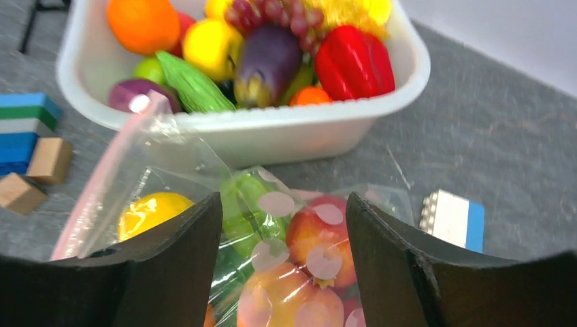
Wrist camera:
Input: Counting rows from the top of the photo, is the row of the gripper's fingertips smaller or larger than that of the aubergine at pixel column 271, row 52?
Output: The row number is larger for the gripper's fingertips.
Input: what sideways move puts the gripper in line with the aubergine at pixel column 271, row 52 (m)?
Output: Estimate: 0.015 meters left.
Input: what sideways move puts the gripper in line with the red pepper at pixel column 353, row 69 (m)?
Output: Estimate: 0.066 meters right.
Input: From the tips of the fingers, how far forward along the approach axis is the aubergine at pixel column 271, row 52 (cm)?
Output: That'd be 20.4 centimeters.
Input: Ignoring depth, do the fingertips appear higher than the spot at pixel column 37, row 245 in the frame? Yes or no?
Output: Yes.
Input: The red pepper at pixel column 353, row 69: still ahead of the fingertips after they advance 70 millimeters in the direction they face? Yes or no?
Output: Yes.
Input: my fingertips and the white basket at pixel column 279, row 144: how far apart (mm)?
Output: Around 163 millimeters, I'd say.
